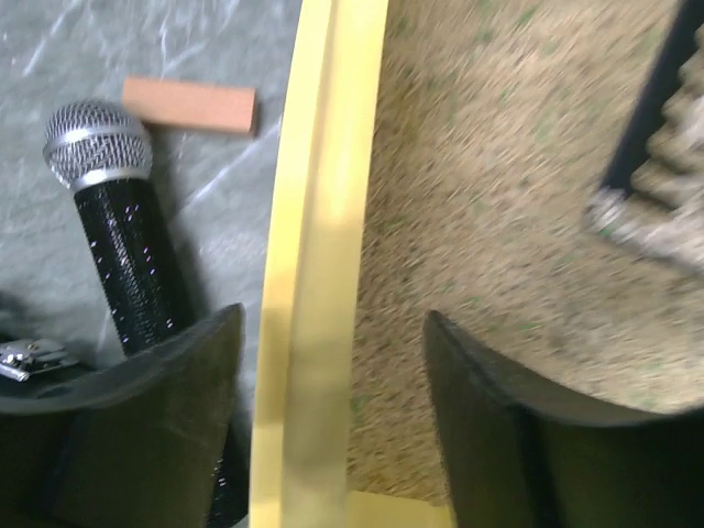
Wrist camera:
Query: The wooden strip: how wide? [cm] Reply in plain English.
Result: The width across the wooden strip works out to 2.5 cm.
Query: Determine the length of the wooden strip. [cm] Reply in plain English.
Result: The physical length of the wooden strip comes to roughly 7.5 cm.
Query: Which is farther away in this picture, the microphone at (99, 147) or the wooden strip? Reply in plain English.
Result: Of the microphone at (99, 147) and the wooden strip, the more distant from the viewpoint is the wooden strip.
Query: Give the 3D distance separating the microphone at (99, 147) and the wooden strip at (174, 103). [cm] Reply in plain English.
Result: The real-world distance between the microphone at (99, 147) and the wooden strip at (174, 103) is approximately 5.4 cm.
